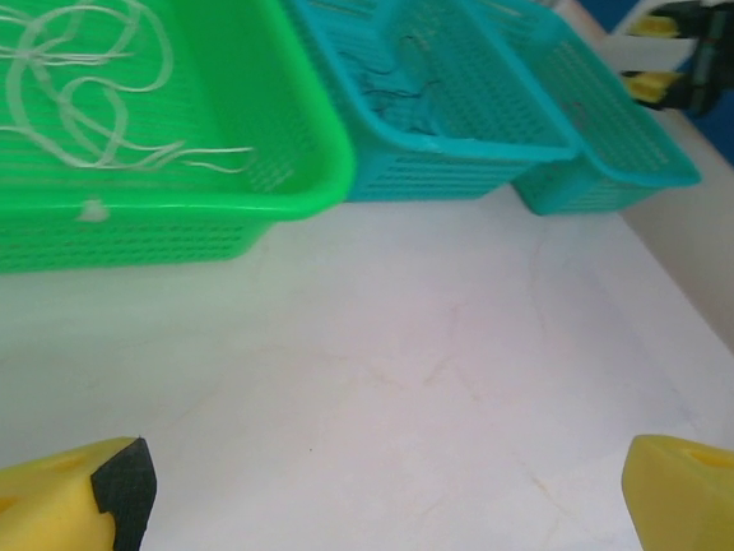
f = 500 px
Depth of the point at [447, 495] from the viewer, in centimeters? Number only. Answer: 31.2
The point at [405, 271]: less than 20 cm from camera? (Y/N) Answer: N
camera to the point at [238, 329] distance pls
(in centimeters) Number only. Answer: 31.1
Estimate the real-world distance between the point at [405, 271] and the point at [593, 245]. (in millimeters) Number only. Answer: 301
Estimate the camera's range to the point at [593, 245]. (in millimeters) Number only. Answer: 593
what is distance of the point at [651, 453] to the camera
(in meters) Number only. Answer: 0.084
